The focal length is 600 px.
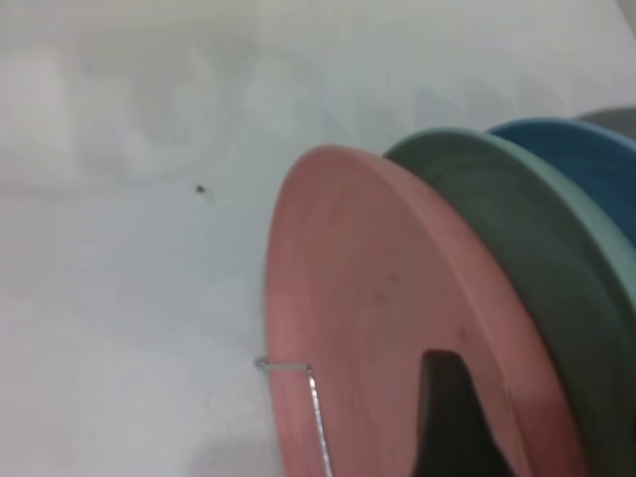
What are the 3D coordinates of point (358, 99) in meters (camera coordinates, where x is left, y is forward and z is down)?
(-0.029, 0.381, -0.090)

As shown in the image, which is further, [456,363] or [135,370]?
[135,370]

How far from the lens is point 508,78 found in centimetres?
41.0

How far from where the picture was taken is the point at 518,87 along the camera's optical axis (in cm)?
40.9

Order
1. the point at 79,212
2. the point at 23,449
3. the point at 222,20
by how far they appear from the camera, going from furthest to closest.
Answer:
the point at 222,20 > the point at 79,212 > the point at 23,449

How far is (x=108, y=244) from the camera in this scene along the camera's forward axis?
0.321 m

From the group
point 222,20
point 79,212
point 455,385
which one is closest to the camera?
point 455,385

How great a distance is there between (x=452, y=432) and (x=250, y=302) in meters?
0.240

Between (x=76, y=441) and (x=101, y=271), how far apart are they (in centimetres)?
8.4

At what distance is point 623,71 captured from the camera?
433 mm

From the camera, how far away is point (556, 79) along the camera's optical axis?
41.8 centimetres

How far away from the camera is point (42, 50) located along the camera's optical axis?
34.8 centimetres

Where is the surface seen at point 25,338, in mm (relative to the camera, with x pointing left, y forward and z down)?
(141, 299, 47)

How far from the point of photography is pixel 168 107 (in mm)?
353

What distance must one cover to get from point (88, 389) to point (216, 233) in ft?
0.335

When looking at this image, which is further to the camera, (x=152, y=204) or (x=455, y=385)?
(x=152, y=204)

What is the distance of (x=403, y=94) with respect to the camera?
38.9 cm

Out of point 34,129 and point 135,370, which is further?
point 34,129

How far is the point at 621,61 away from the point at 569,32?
4.3cm

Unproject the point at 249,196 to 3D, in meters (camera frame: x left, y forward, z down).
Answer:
(0.036, 0.346, -0.027)

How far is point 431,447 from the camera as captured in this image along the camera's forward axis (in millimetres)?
90

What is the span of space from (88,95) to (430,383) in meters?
0.299

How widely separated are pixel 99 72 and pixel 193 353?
172 millimetres
